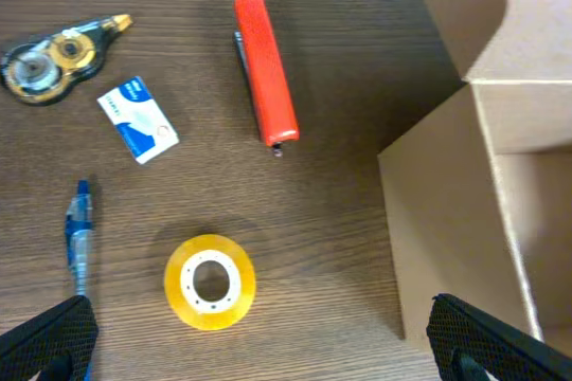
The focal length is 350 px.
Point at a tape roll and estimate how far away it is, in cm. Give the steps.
Location: (208, 315)
Endpoints: (210, 235), (210, 329)
Size in the image = 329 - 235 = 94 px
Real size ≈ 5.5 cm
Distance = focal length * real size / size in the image = 350 * 5.5 / 94 = 20.5 cm
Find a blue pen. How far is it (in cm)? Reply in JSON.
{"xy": [78, 215], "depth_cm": 21.4}
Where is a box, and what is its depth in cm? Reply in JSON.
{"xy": [493, 176], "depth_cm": 14.9}
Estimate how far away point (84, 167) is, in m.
0.230
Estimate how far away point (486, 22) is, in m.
0.142
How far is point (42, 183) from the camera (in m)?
0.225
